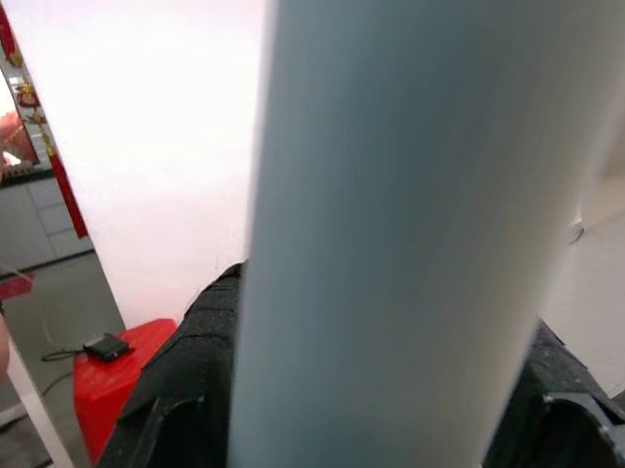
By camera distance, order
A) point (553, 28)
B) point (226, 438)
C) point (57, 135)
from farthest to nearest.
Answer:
point (57, 135) > point (226, 438) > point (553, 28)

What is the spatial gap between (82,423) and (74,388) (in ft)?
0.240

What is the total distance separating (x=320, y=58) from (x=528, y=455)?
0.211ft

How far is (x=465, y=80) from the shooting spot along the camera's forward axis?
4.3 cm

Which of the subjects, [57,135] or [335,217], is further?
[57,135]

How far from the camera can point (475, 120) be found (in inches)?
1.72

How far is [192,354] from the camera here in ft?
0.211

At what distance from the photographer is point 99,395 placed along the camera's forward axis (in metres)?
0.815

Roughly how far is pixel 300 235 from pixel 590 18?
0.039 meters

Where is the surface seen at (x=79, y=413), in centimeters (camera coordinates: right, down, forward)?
(-47.5, 36.6, 82.5)

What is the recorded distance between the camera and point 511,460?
0.209ft

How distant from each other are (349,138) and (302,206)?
10 millimetres

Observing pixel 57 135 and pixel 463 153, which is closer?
pixel 463 153

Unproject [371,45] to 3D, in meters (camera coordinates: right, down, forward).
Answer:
(0.006, -0.020, 0.043)

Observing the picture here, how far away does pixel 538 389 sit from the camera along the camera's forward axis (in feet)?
0.193

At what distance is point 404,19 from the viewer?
0.042 metres

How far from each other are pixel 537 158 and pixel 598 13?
1.6cm

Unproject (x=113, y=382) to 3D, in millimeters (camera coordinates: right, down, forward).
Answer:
(-415, 310, 844)

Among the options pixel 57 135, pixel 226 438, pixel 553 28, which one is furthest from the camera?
pixel 57 135

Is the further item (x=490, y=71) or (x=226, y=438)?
(x=226, y=438)

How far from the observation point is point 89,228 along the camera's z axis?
3.242 feet

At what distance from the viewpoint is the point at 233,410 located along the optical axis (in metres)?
0.063
